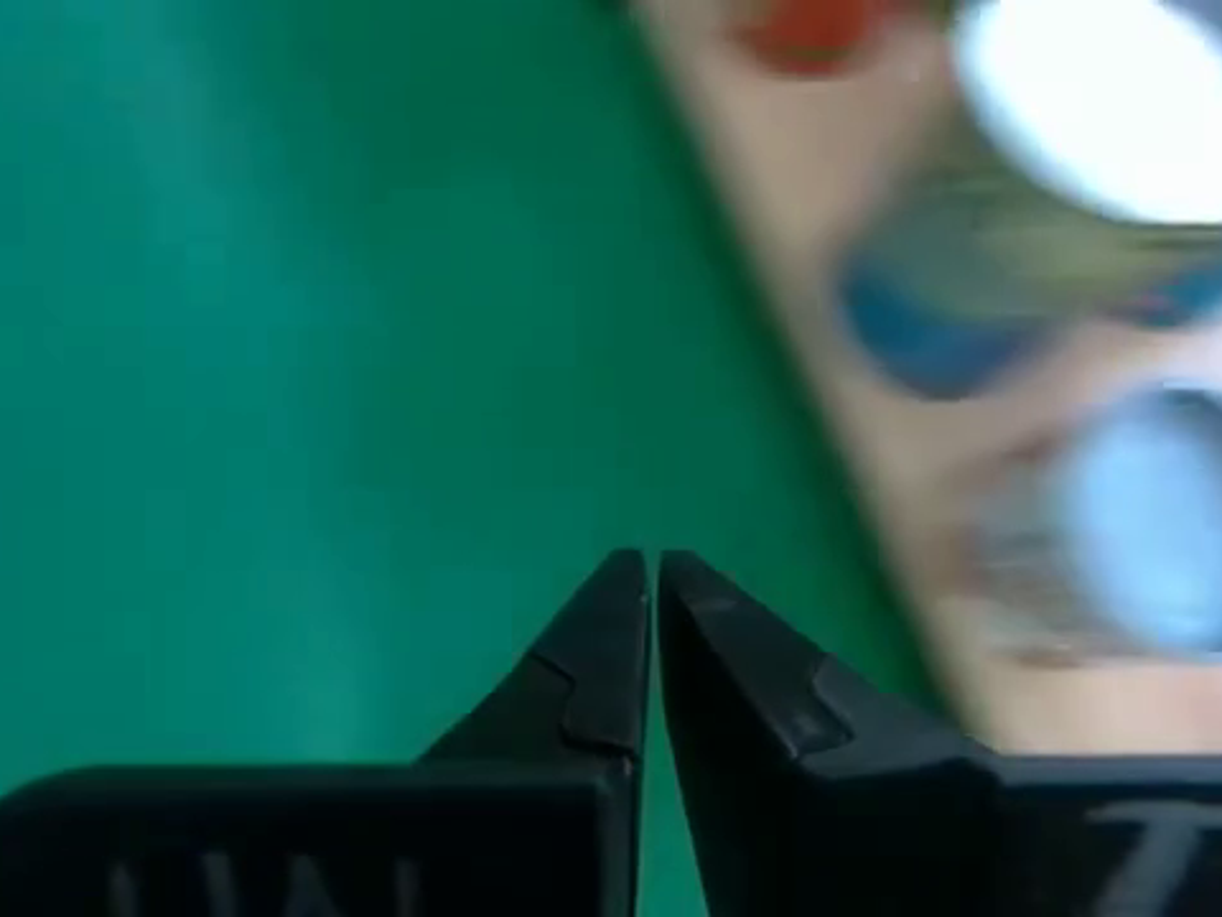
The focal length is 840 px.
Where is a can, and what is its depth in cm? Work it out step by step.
Pixel: (1157, 538)
Edges: (1159, 385), (1159, 655)
Size in the image = 655 - 385 = 270 px
Real size ≈ 6.0 cm
Depth = focal length * real size / size in the image = 840 * 6.0 / 270 = 18.7 cm
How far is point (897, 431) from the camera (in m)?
0.238
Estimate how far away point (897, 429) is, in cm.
23.8
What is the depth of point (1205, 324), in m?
0.257
